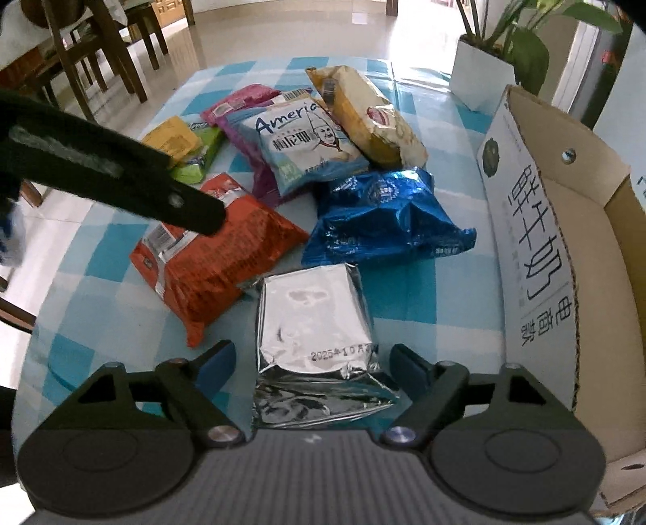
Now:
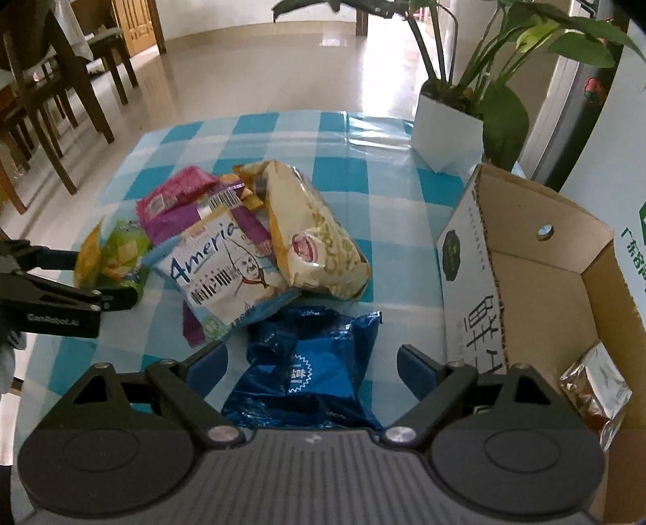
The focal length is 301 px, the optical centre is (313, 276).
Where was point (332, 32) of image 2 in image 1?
[362, 9]
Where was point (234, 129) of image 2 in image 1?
[288, 66]
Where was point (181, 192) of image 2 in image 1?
[248, 97]
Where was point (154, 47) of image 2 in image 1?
[183, 20]
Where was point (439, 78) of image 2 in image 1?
[474, 33]
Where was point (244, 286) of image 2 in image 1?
[321, 146]
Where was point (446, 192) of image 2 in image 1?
[482, 124]
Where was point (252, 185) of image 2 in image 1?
[321, 88]
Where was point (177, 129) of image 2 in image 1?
[230, 66]
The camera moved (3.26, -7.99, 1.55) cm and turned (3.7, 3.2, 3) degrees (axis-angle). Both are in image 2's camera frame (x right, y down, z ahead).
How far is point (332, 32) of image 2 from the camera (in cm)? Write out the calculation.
Same point in image 1: (362, 9)
Lens distortion: too large to triangulate
Depth ≈ 177.2 cm
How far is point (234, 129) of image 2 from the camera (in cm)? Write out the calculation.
Same point in image 1: (288, 66)
Lens distortion: too large to triangulate
Depth ≈ 34.9 cm
